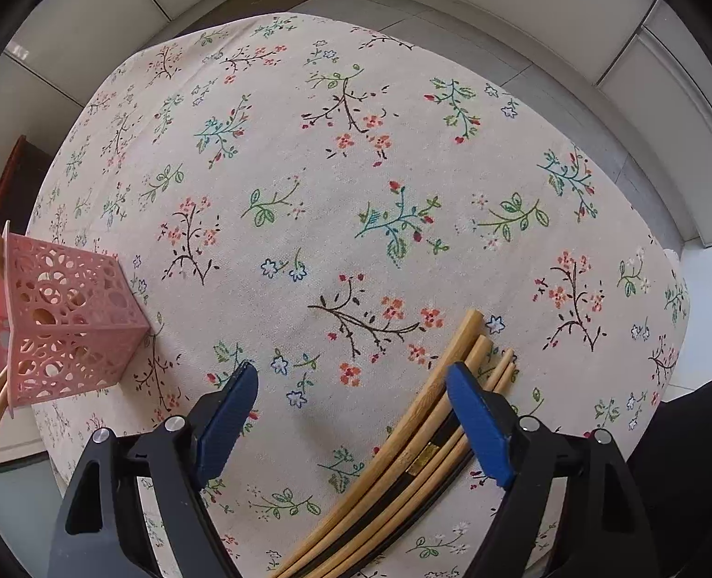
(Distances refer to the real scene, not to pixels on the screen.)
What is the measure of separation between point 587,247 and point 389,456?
15.6 cm

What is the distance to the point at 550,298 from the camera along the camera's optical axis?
0.402ft

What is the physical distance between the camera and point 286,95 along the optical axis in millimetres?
150

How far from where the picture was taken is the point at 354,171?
0.139 metres

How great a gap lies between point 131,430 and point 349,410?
0.171 metres

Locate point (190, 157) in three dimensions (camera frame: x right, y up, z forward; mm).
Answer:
(-111, 89, 154)

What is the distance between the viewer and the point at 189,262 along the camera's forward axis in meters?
0.146

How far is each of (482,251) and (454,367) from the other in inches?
2.28

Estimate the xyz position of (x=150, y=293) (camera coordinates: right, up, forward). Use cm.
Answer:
(-13.1, -0.2, 14.9)

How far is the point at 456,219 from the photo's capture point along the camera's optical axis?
0.131 metres

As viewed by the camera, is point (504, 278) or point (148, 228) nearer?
point (504, 278)

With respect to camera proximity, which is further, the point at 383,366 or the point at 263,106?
the point at 263,106

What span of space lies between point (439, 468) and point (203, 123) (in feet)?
0.842

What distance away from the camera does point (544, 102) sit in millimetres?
396

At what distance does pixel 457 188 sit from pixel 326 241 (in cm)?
7.2

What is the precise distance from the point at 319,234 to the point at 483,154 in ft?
0.326

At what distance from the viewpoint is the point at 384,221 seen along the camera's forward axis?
0.135 metres

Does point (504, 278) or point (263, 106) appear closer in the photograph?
point (504, 278)

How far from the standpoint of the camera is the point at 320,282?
0.446 feet

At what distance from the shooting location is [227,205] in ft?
0.479

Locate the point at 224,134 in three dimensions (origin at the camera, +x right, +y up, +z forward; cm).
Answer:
(-8.5, 10.1, 15.2)
